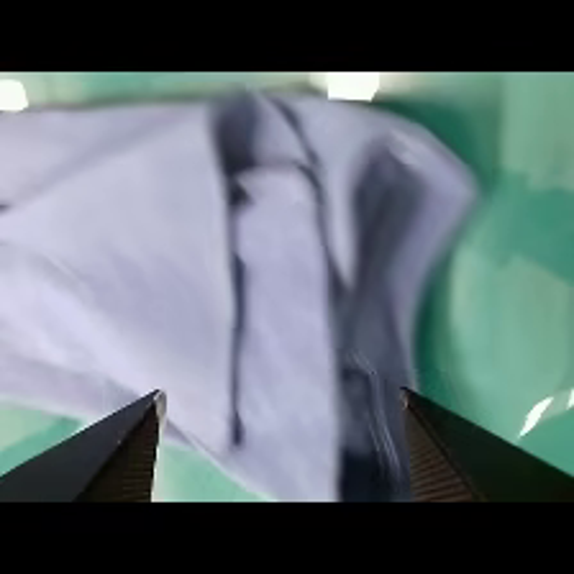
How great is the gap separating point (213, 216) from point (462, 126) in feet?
0.370

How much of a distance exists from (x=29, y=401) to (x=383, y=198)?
29.1 cm

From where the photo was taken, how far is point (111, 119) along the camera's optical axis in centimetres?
30.0

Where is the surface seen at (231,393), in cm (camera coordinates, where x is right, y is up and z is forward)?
(-0.9, -3.9, 30.9)

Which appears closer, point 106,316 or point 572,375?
point 572,375

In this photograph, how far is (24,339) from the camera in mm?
385

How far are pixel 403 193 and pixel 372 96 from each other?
0.140 ft

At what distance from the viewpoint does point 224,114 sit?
0.856ft

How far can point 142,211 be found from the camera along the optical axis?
299mm

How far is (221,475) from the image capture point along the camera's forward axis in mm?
366

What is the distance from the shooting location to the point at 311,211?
24.9 cm

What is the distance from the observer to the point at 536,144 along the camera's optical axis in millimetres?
220

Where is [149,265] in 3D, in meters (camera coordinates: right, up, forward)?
(-0.052, 0.028, 0.309)

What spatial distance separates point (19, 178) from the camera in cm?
34.0

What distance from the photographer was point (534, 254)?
0.233 m

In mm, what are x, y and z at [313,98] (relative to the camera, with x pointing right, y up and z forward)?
(27, 92, 245)

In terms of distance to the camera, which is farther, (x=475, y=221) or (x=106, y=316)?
(x=106, y=316)

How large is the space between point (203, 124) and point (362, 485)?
0.616 ft

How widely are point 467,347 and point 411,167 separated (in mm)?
83

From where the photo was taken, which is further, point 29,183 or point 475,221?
point 29,183

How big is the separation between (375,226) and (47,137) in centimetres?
19.3
